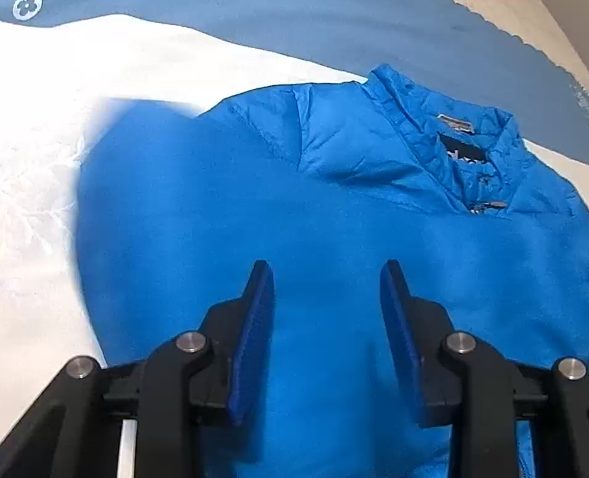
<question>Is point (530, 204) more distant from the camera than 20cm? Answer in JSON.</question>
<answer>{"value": true}</answer>
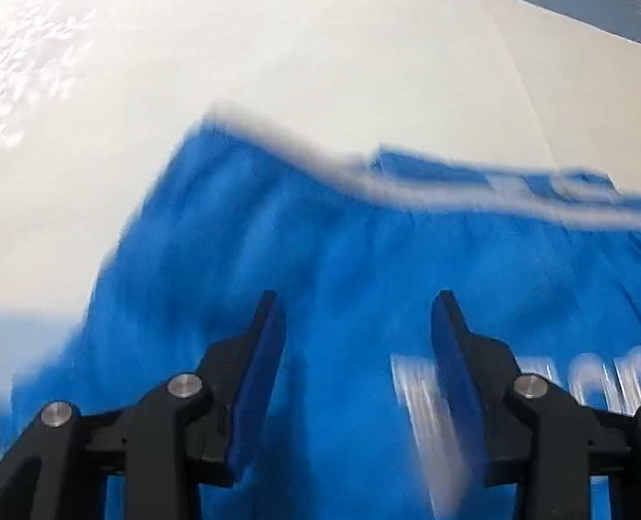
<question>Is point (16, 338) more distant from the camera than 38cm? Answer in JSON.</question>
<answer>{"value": false}</answer>
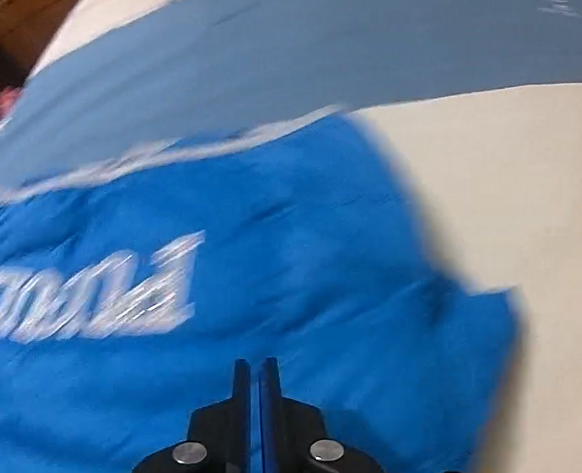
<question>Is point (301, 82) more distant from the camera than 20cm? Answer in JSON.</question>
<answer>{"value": true}</answer>
